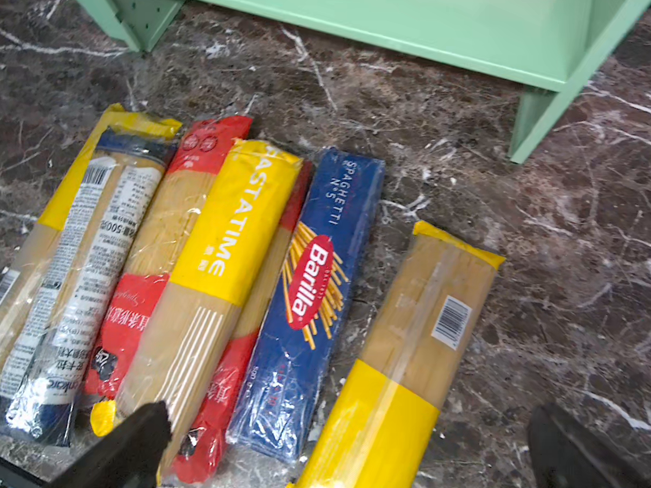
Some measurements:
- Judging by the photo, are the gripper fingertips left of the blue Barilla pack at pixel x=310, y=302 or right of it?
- right
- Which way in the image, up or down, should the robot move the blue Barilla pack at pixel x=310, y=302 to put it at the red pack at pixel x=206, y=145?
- up
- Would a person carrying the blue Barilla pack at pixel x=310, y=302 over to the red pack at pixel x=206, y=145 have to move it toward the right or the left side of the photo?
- left
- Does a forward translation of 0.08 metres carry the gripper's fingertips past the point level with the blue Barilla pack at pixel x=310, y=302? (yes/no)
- no
